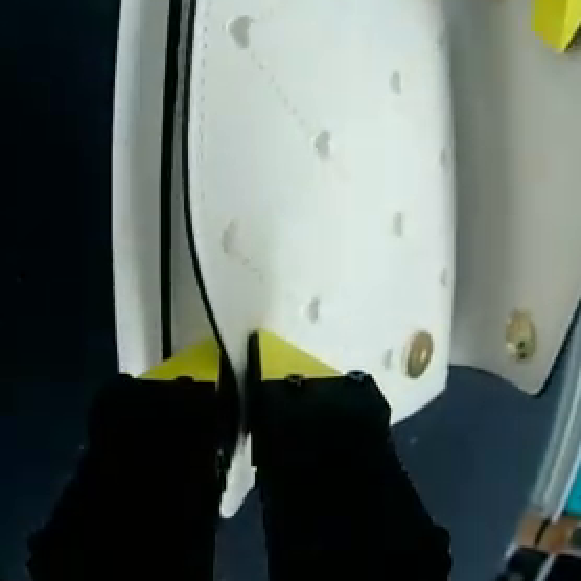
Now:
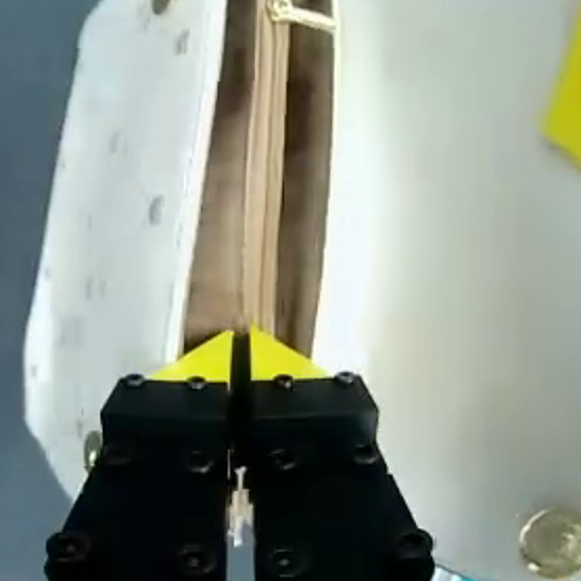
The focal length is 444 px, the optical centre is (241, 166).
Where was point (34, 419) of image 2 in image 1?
hidden
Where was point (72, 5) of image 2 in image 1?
out of view
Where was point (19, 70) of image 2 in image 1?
out of view
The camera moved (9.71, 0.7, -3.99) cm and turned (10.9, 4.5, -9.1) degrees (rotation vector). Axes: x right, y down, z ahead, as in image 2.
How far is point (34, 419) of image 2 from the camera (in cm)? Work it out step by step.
Match in image 1: hidden, so can't triangulate
Depth by eye ≈ 17.0 cm
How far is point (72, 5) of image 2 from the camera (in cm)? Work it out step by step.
Match in image 1: out of view, so can't triangulate
Depth by eye ≈ 22.2 cm
